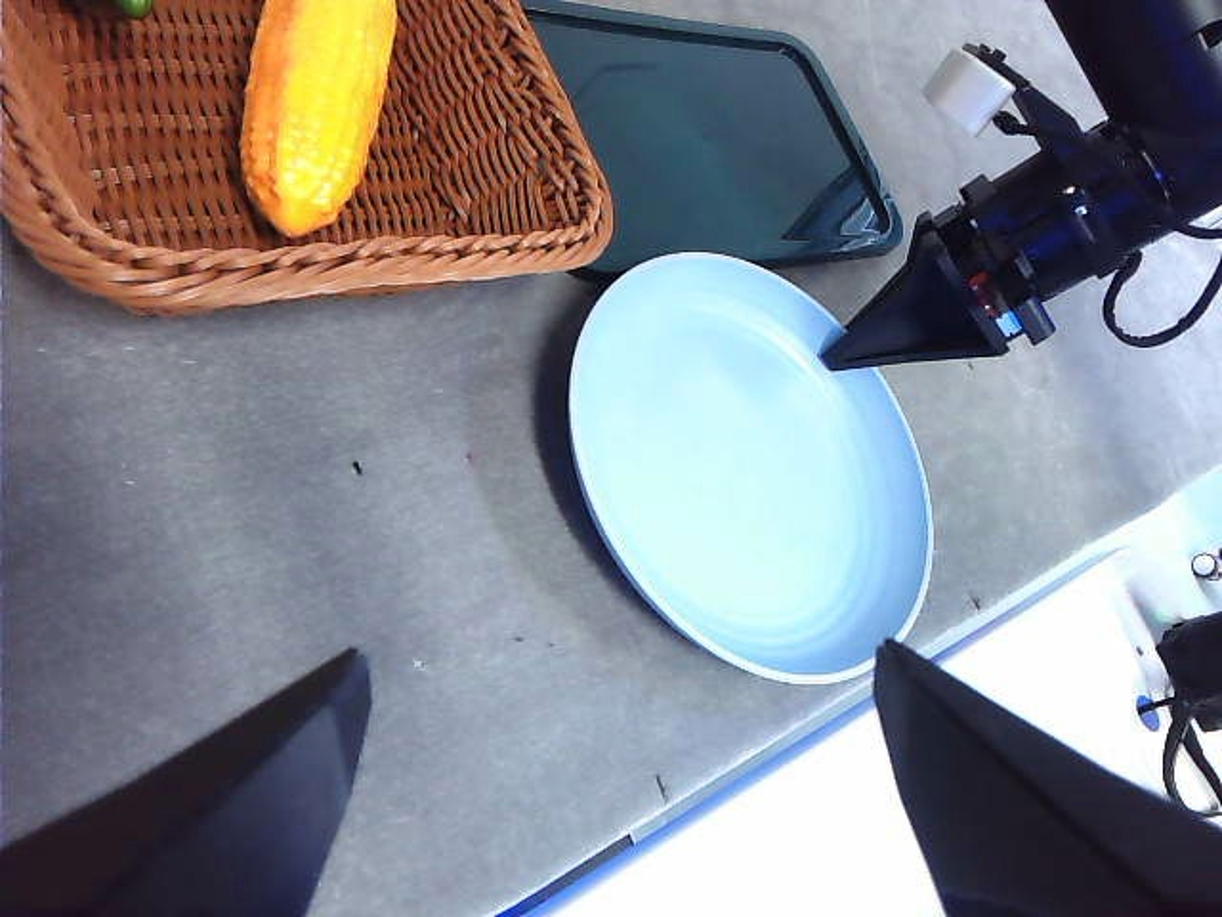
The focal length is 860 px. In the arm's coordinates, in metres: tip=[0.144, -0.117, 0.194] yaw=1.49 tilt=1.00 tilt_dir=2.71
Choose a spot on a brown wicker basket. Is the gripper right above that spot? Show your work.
Brown wicker basket: at (480, 191)
Going straight down, the gripper lands at: (344, 841)
Gap right in the image ~ 0.006 m
Gap up in the image ~ 0.242 m
Image right, in the arm's axes = (cos(yaw), sin(yaw)) = (cos(1.49), sin(1.49)) = (0.081, 0.997)
Image up, in the arm's axes = (-sin(yaw), cos(yaw)) = (-0.997, 0.081)
Move = gap right * image right + gap up * image up = 0.006 * (0.081, 0.997) + 0.242 * (-0.997, 0.081) = (-0.241, 0.026) m
Target = tip + move = (0.144, -0.117) + (-0.241, 0.026) = (-0.097, -0.091) m
Length of the move = sqrt((-0.241)**2 + 0.026**2) = 0.242 m
Lined up (within 0.02 m)? 0.242 >= 0.02, so no
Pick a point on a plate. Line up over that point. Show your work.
Plate: at (745, 478)
Going straight down, the gripper lands at: (344, 841)
Gap right in the image ~ 0.155 m
Gap up in the image ~ 0.164 m
Image right, in the arm's axes = (cos(yaw), sin(yaw)) = (cos(1.49), sin(1.49)) = (0.081, 0.997)
Image up, in the arm's axes = (-sin(yaw), cos(yaw)) = (-0.997, 0.081)
Move = gap right * image right + gap up * image up = 0.155 * (0.081, 0.997) + 0.164 * (-0.997, 0.081) = (-0.151, 0.168) m
Target = tip + move = (0.144, -0.117) + (-0.151, 0.168) = (-0.007, 0.051) m
Length of the move = sqrt((-0.151)**2 + 0.168**2) = 0.226 m
Lined up to begin with (within 0.02 m)? 0.226 >= 0.02, so no
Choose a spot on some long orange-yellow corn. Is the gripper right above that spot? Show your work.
Long orange-yellow corn: at (317, 96)
Going straight down, the gripper lands at: (344, 841)
Gap right in the image ~ -0.061 m
Gap up in the image ~ 0.218 m
Image right, in the arm's axes = (cos(yaw), sin(yaw)) = (cos(1.49), sin(1.49)) = (0.081, 0.997)
Image up, in the arm's axes = (-sin(yaw), cos(yaw)) = (-0.997, 0.081)
Move = gap right * image right + gap up * image up = -0.061 * (0.081, 0.997) + 0.218 * (-0.997, 0.081) = (-0.222, -0.043) m
Target = tip + move = (0.144, -0.117) + (-0.222, -0.043) = (-0.078, -0.160) m
Length of the move = sqrt((-0.222)**2 + (-0.043)**2) = 0.226 m
Lined up (within 0.02 m)? 0.226 >= 0.02, so no
